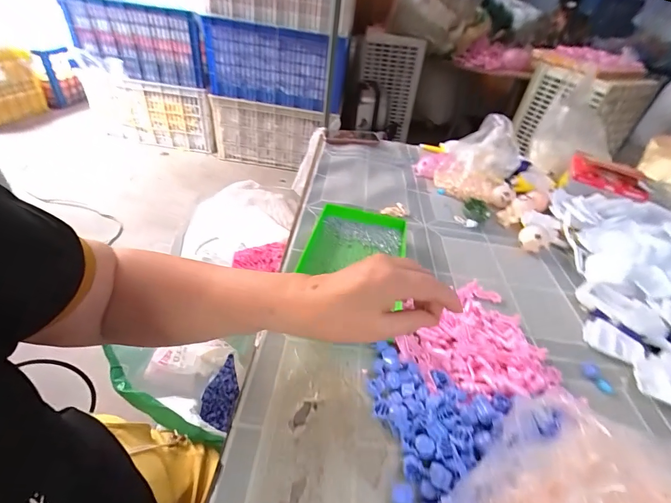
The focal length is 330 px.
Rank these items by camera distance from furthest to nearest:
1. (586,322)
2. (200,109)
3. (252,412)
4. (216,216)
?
(200,109), (216,216), (586,322), (252,412)

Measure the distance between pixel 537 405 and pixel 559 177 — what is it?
0.702 meters

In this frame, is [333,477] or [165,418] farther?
[165,418]

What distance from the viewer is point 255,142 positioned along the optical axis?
229.8 centimetres

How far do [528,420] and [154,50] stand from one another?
2.481 metres

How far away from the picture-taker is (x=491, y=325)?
0.451 metres

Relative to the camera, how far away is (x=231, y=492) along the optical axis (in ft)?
0.919

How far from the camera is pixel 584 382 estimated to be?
1.335 feet

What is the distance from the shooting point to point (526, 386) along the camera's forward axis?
0.356m

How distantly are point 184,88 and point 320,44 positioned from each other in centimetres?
100.9

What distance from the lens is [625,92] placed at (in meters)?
1.686

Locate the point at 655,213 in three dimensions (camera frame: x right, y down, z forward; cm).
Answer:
(60.7, -7.2, 62.9)

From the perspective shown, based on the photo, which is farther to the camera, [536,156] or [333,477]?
[536,156]

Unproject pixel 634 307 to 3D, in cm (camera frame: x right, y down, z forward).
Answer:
(43.6, 8.1, 48.4)

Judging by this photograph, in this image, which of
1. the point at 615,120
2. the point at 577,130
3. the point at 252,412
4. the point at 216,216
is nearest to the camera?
the point at 252,412

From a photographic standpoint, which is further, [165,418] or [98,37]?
[98,37]

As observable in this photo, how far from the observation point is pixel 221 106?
2125 millimetres

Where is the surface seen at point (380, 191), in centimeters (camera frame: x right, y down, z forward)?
(10.2, -13.7, 75.6)

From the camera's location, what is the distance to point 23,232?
0.248 metres

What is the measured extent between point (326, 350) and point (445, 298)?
178 mm

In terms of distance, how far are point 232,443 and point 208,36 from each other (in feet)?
7.351

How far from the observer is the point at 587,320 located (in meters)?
0.483

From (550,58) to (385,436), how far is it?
2.388m
